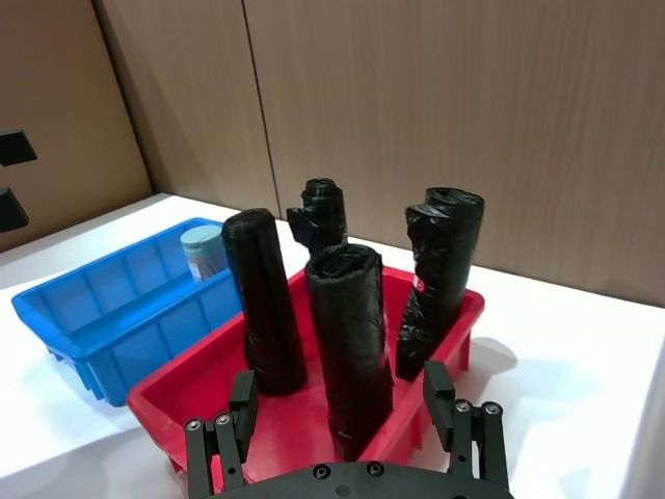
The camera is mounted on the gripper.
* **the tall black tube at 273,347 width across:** 3.8 centimetres
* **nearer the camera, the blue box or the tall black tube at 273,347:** The tall black tube
